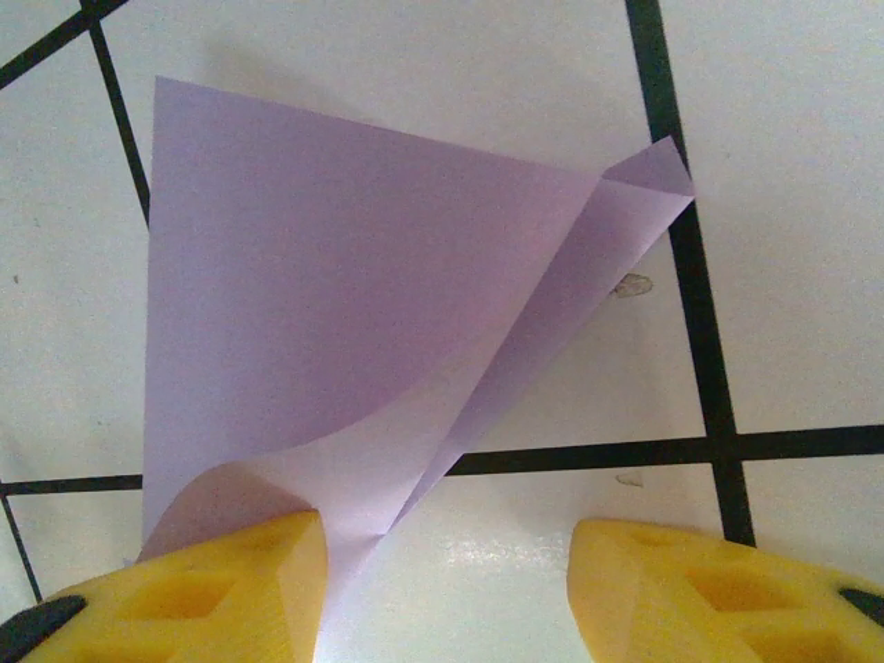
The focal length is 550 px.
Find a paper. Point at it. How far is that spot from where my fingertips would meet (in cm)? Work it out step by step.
Where the fingertips would meet: at (453, 538), depth ≈ 9.3 cm
Paper: at (363, 289), depth ≈ 8.6 cm
Forward = object depth - fingertip depth = 8.6 - 9.3 = -0.7 cm
Right of the fingertips ≈ -1.4 cm
Down from the fingertips ≈ -4.2 cm
Distance = sqrt(forward^2 + right^2 + down^2) = sqrt((-0.7)^2 + (-1.4)^2 + (-4.2)^2) = 4.5 cm
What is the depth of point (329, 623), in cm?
11.0
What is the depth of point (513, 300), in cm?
7.7
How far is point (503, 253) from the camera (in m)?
0.076
